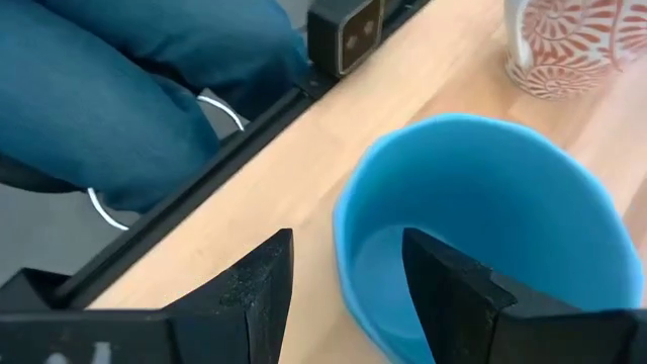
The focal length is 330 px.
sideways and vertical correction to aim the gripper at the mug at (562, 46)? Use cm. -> right by 13.7 cm / up by 6.5 cm
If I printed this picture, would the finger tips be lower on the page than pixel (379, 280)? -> no
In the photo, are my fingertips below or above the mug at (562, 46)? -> below
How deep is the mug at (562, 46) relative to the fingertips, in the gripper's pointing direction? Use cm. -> 11.9 cm
